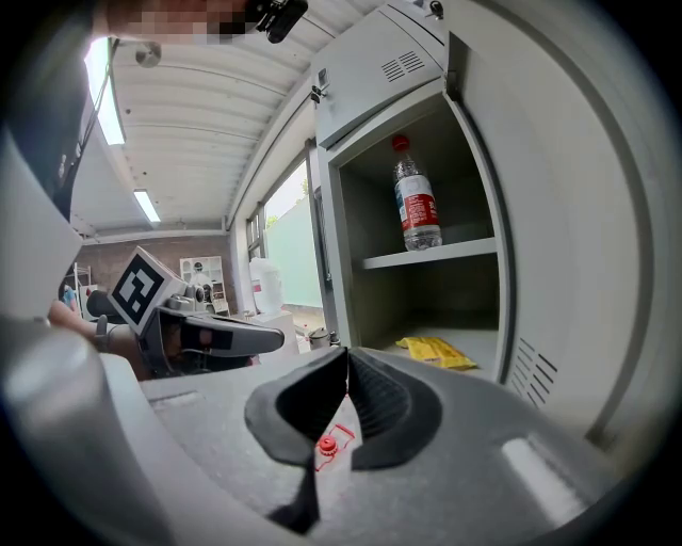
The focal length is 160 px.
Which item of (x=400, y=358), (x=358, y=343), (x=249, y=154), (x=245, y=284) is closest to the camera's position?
(x=400, y=358)

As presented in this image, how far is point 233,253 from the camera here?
3.248 meters

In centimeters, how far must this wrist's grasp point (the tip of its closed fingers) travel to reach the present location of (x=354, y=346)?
22.5

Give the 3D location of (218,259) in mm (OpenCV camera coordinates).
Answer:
(-2928, -210, 3230)

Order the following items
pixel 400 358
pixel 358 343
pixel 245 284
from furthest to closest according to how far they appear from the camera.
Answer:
1. pixel 245 284
2. pixel 358 343
3. pixel 400 358

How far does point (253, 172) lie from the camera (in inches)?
76.02

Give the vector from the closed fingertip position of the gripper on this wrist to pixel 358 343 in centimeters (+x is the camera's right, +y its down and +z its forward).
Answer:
(3.7, 10.0, 20.4)

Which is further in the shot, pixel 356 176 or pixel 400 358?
pixel 356 176

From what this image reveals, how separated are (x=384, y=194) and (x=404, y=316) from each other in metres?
0.406

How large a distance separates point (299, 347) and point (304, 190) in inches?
66.67

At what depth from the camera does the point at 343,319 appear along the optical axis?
1.012 ft

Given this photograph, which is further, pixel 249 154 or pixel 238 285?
pixel 238 285

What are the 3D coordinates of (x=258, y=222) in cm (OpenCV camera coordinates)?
(-159.0, -86.2, 273.8)

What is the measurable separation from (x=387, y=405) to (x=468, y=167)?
0.575 m

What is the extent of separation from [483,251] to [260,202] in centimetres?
326.7

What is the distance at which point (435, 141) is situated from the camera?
260mm

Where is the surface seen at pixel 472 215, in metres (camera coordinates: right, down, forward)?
(0.421, -0.173, 0.432)

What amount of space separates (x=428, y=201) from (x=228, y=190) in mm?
3446

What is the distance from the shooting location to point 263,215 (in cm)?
265.0

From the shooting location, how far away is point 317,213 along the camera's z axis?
1439 mm

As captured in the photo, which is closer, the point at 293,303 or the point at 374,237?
the point at 374,237

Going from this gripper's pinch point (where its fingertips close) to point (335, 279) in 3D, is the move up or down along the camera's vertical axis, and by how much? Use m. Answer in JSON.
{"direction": "up", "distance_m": 0.031}

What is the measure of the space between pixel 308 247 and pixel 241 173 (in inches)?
73.52

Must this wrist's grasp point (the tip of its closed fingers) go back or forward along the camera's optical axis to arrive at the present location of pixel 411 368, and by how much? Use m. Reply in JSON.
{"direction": "back", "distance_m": 0.038}

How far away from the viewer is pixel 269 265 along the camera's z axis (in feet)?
4.186

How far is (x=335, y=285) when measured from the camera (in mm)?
316

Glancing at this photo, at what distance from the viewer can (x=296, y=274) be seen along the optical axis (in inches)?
78.07
